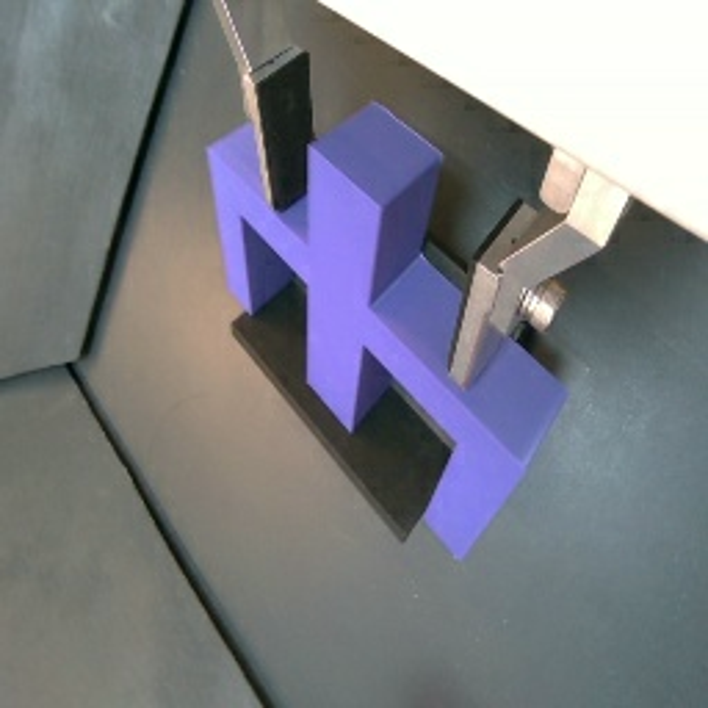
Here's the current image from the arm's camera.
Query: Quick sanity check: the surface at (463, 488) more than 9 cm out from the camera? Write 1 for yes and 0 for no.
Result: 1
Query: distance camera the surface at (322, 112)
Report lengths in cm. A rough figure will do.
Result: 24 cm, roughly.
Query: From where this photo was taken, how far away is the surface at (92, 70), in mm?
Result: I'd say 279 mm.
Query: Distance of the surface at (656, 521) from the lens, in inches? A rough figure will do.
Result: Around 7 in.
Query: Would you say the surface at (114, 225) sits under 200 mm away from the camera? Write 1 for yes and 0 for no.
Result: 0
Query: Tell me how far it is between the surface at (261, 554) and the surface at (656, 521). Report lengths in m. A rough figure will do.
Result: ~0.21 m
